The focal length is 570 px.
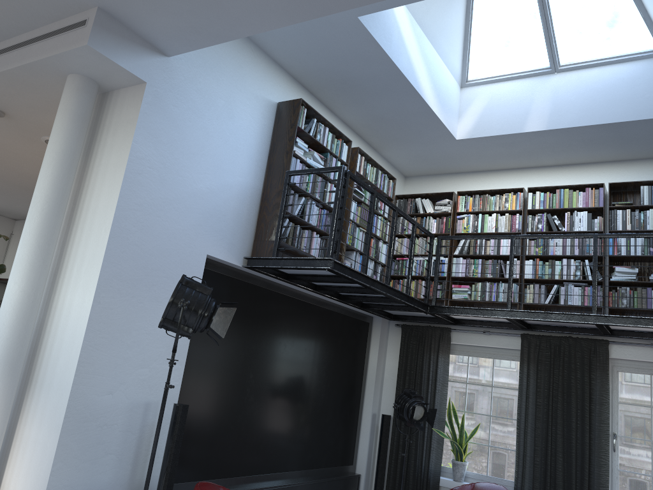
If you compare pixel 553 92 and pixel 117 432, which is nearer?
pixel 117 432

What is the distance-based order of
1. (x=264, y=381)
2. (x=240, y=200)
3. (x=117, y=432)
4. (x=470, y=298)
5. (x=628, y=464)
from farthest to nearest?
(x=470, y=298)
(x=628, y=464)
(x=264, y=381)
(x=240, y=200)
(x=117, y=432)

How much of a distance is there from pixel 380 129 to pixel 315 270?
2.34 metres

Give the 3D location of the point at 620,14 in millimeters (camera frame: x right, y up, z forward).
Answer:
(2994, 2113, 5761)

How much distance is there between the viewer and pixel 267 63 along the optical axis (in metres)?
5.58

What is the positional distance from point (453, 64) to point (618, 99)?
183 cm

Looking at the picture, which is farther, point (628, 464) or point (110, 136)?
point (628, 464)

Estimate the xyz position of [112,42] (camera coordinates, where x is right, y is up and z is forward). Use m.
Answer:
(-1.54, 1.29, 4.06)

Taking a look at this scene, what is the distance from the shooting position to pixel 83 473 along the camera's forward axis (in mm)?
3779

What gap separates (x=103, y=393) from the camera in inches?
155

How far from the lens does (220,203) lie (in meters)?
4.96

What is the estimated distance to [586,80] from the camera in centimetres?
621

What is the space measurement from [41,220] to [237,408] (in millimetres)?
2445

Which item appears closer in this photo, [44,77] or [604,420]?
[44,77]

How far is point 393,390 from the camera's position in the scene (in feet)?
24.3

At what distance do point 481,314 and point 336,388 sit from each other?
1.93 metres

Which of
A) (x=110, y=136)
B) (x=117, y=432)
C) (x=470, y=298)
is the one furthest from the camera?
(x=470, y=298)

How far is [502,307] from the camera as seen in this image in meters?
6.98

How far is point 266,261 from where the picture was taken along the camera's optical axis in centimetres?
508

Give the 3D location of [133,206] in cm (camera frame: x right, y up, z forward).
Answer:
(-143, 12, 418)

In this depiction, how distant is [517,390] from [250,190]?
13.3 feet

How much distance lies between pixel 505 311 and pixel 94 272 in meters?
4.15

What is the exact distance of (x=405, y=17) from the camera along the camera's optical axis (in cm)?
566
